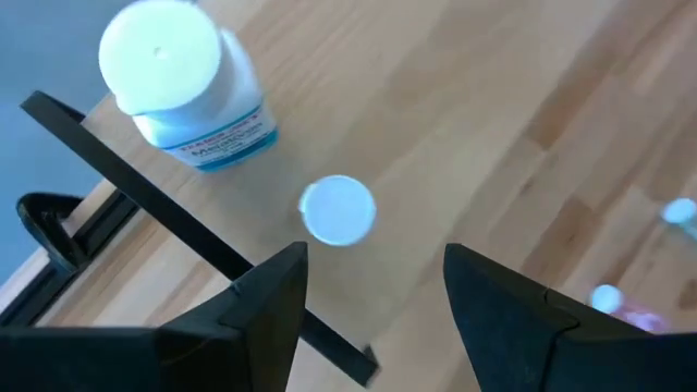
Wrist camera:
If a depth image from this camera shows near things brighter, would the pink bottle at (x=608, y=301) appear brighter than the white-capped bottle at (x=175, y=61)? no
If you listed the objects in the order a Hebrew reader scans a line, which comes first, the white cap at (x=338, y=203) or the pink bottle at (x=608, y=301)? the pink bottle
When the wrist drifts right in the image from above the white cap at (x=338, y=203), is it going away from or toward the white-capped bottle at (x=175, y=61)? away from
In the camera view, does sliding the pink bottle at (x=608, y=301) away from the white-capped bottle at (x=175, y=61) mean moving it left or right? right
